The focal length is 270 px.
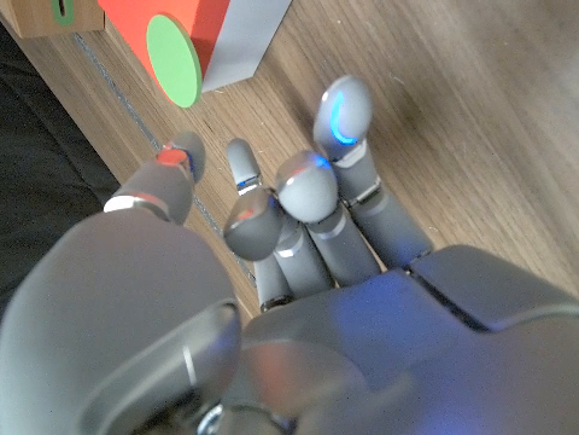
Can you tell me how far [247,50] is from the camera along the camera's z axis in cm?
19.7

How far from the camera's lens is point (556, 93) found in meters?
0.134

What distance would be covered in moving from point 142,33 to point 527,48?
218 millimetres

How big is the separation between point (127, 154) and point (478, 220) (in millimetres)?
534

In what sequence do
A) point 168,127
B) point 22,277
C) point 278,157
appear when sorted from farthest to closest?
point 22,277 → point 168,127 → point 278,157

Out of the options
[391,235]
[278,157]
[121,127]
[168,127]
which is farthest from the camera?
[121,127]

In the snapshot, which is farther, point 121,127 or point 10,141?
point 10,141

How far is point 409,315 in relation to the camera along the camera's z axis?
65 mm

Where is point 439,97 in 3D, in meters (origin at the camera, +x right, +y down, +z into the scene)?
(0.088, -0.065, 0.163)

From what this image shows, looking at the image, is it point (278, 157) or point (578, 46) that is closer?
point (578, 46)

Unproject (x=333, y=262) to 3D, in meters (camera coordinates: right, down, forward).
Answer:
(0.016, 0.015, 0.099)

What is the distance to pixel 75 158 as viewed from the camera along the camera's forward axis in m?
0.608

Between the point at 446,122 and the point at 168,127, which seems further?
the point at 168,127

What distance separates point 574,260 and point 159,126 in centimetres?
42.7

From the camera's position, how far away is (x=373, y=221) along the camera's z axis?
0.098 meters

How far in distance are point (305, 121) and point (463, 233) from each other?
14.1cm

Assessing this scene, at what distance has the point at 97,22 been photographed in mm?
325

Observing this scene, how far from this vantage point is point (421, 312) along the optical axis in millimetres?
65

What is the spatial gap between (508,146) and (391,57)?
8.2 centimetres

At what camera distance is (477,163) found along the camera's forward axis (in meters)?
0.167

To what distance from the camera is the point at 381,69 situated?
175 millimetres

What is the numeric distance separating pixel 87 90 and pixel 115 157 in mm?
121

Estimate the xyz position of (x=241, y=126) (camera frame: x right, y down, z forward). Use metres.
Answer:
(-0.048, -0.084, 0.272)
